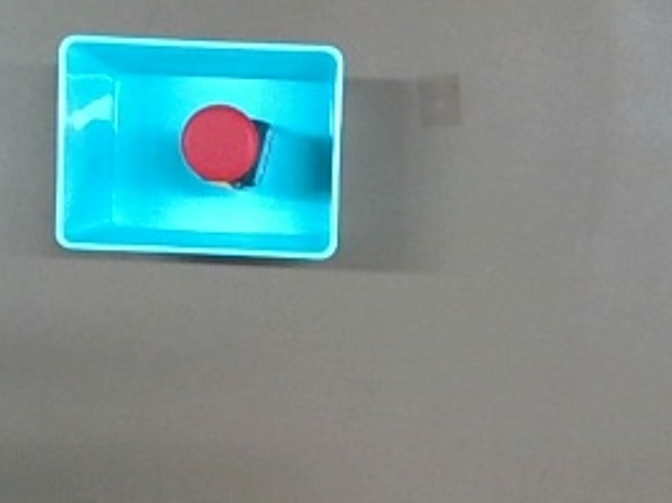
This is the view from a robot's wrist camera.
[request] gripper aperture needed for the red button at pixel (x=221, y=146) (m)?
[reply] roughly 0.041 meters
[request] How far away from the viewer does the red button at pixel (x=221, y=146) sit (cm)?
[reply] Estimated at 49.1 centimeters.
